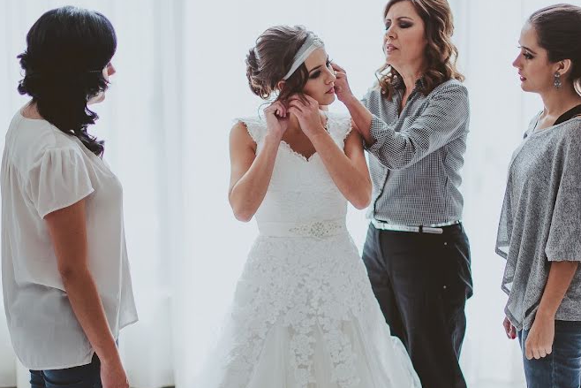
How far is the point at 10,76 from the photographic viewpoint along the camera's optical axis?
3.09m

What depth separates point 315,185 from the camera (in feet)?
6.46

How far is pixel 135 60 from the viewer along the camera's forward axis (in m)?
3.13

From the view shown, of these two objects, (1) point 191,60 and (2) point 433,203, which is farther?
(1) point 191,60

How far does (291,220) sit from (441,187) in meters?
0.50

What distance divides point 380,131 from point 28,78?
3.06ft

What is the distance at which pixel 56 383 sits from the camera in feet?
5.19

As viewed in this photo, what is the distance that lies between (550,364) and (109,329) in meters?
1.08

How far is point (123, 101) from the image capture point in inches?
124

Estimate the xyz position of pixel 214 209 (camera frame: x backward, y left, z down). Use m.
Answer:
(-3.21, 0.33, 0.07)

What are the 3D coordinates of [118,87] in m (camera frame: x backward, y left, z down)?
(-3.12, 0.72, -0.45)

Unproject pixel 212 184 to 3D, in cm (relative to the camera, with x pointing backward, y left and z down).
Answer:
(-320, 34, -4)

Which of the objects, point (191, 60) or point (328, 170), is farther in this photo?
point (191, 60)

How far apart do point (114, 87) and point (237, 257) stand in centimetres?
89

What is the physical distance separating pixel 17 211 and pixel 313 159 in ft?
2.53

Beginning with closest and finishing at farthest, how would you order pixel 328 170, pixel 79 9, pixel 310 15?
pixel 79 9
pixel 328 170
pixel 310 15

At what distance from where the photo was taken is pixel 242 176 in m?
1.98

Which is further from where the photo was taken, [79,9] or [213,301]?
[213,301]

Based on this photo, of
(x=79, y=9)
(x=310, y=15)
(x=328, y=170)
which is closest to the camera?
(x=79, y=9)

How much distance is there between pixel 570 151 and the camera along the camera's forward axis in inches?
69.2

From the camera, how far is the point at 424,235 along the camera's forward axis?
2.19 meters

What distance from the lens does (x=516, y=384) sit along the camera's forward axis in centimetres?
329

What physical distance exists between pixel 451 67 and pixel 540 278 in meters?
0.72
